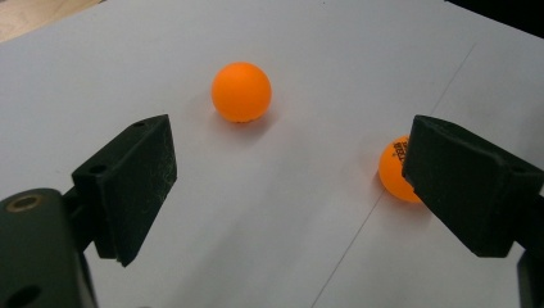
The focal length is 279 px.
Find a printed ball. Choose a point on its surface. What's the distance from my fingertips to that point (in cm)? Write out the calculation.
Where the fingertips would meet: pixel (283, 141), depth: about 10.8 cm
Printed ball: pixel (393, 175), depth: about 15.7 cm
Forward = object depth - fingertip depth = 15.7 - 10.8 = 4.9 cm
Right of the fingertips: about 6.4 cm
Down from the fingertips: about 1.7 cm
Straight-line distance = sqrt(forward^2 + right^2 + down^2) = sqrt(4.9^2 + 6.4^2 + 1.7^2) = 8.2 cm
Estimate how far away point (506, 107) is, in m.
0.232
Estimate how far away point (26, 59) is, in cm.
21.5
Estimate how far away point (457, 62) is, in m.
0.261
